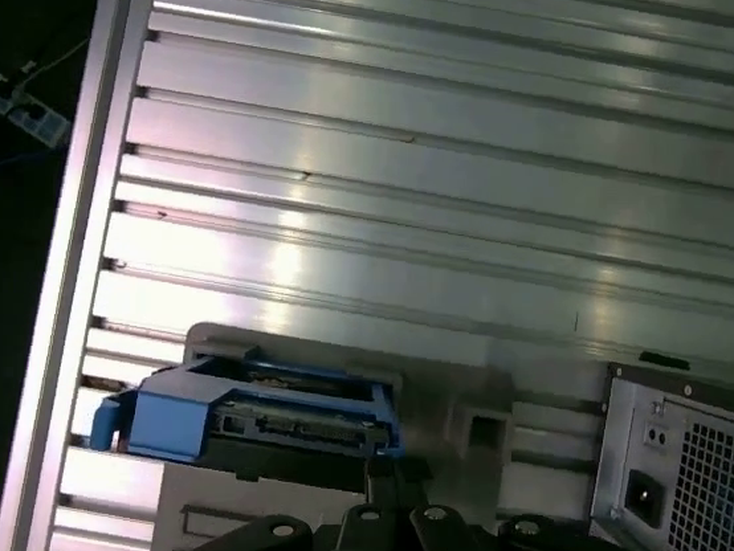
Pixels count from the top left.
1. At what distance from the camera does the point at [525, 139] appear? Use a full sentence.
The range from the camera to the point at [525, 139] is 36.1 cm.
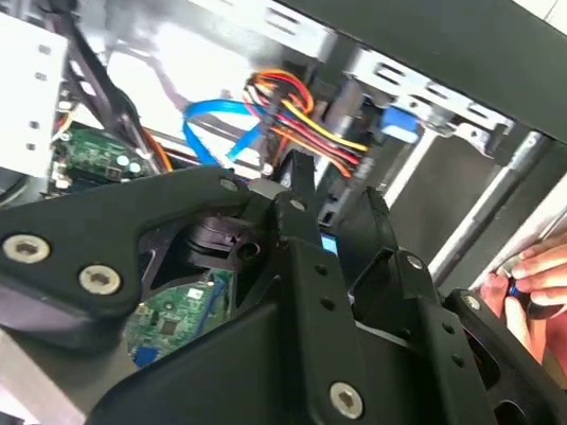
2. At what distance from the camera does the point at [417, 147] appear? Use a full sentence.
The range from the camera to the point at [417, 147] is 20.0 cm.
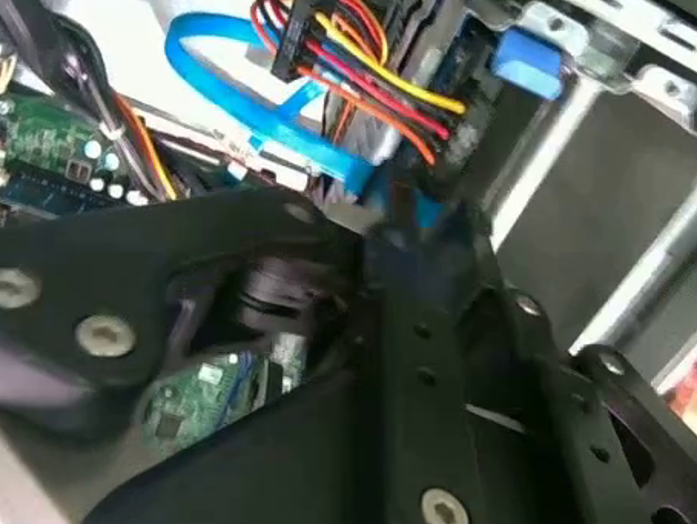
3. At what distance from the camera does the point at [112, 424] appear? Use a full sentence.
The range from the camera to the point at [112, 424] is 6.8 cm.
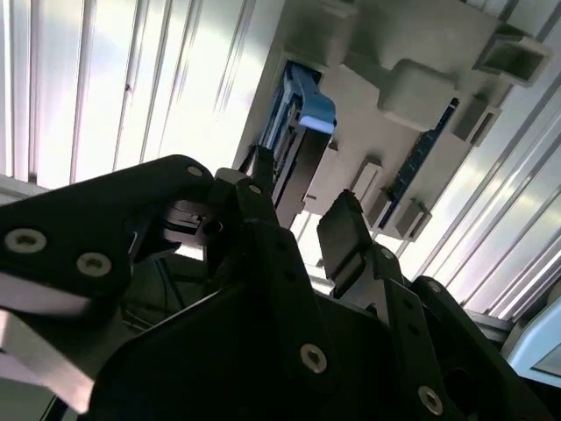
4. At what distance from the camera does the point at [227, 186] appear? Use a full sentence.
The range from the camera to the point at [227, 186] is 11.3 cm.
